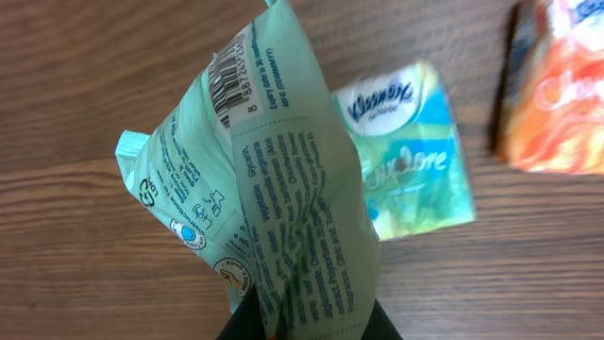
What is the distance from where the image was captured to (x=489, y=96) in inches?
6.53

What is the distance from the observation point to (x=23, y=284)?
243 millimetres

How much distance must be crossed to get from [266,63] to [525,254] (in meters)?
0.170

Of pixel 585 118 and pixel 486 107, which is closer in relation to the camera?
pixel 585 118

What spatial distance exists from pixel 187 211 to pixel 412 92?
0.102 metres

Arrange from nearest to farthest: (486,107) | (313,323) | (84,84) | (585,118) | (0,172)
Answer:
1. (313,323)
2. (585,118)
3. (486,107)
4. (84,84)
5. (0,172)

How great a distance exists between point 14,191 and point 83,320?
0.098 m

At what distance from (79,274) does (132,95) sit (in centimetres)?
12.8

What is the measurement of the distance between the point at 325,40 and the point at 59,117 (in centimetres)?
17.0

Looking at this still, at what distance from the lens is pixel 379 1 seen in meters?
0.169

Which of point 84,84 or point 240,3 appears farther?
point 84,84

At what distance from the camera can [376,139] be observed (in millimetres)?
153

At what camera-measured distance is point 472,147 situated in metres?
0.171

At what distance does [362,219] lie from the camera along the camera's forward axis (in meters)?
0.078

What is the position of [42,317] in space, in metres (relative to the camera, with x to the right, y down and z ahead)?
(-0.184, 0.105, 0.245)

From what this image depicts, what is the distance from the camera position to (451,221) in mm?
150

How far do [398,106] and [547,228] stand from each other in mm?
103

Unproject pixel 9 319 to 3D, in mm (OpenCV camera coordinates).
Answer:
(-212, 108, 252)

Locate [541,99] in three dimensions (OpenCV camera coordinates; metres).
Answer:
(0.096, -0.028, 0.136)

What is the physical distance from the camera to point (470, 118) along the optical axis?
6.65 inches

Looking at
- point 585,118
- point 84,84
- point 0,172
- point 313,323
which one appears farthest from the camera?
point 0,172

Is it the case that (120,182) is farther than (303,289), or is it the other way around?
(120,182)

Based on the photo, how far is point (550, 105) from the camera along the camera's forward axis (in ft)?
0.444
